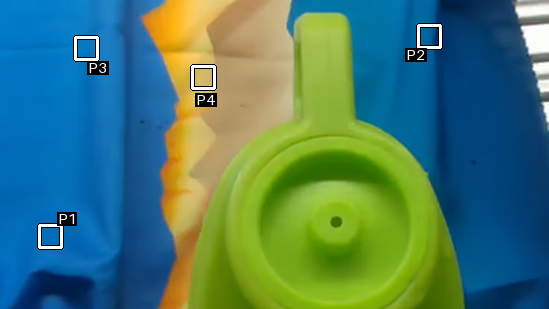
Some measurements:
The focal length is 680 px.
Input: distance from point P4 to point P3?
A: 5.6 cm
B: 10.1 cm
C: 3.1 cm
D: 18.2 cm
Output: B
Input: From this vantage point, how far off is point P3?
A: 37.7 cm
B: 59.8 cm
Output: B
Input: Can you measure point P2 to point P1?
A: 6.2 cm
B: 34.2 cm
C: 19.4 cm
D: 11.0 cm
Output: B
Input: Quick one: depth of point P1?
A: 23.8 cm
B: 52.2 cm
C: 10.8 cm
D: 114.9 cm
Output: B
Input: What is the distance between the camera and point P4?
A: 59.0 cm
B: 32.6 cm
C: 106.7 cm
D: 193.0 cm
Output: A
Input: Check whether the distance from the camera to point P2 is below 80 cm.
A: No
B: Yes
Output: B
